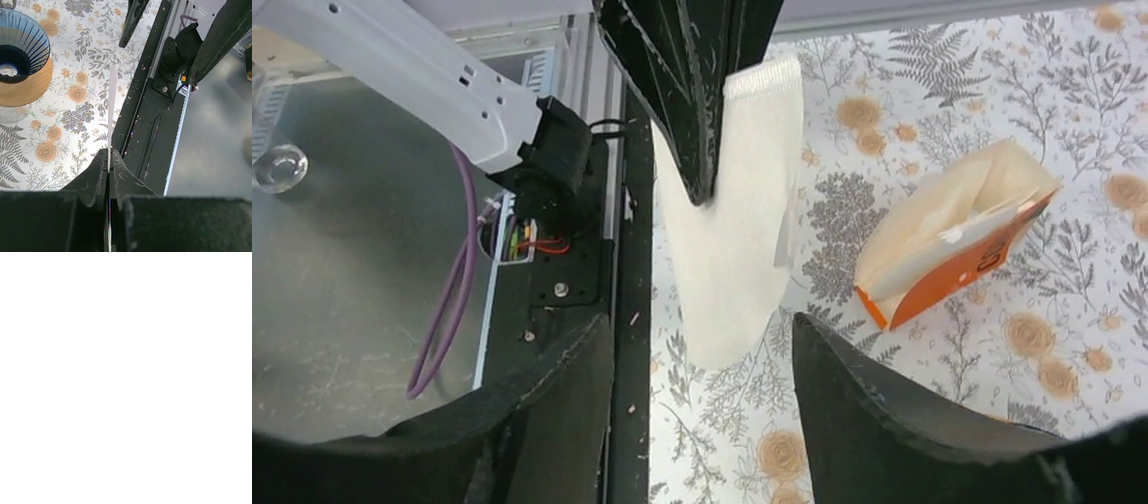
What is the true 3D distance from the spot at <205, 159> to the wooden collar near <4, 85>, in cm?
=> 51.3
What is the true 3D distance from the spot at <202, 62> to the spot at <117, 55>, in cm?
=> 46.7
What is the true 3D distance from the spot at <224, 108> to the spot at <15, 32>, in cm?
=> 61.8
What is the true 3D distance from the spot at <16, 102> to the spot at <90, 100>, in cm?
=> 22.6
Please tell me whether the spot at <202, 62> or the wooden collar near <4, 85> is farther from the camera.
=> wooden collar near <4, 85>
